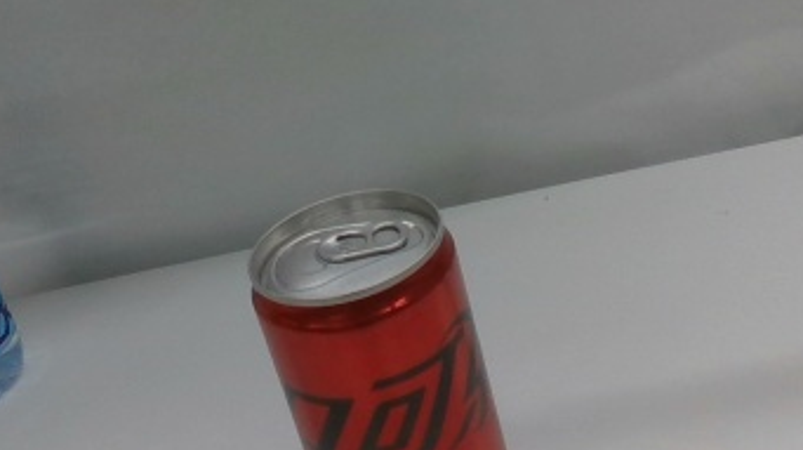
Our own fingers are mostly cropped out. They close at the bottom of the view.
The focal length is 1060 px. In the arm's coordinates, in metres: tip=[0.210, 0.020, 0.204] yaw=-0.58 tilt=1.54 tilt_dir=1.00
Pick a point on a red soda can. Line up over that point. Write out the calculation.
Red soda can: pixel (389, 378)
Where the gripper would land: below the picture
Offset right in the picture: about -0.018 m
Offset up in the picture: about 0.122 m
Picture right, in the arm's axes = (cos(yaw), sin(yaw)) = (cos(-0.58), sin(-0.58)) = (0.836, -0.548)
Picture up, in the arm's axes = (-sin(yaw), cos(yaw)) = (0.548, 0.836)
Move = offset right * picture right + offset up * picture up = -0.018 * (0.836, -0.548) + 0.122 * (0.548, 0.836) = (0.052, 0.112) m
Goal = tip + move = (0.210, 0.020) + (0.052, 0.112) = (0.262, 0.132) m
Length of the move = sqrt(0.052^2 + 0.112^2) = 0.123 m
Lined up to begin with (within 0.02 m)? 0.123 >= 0.02, so no
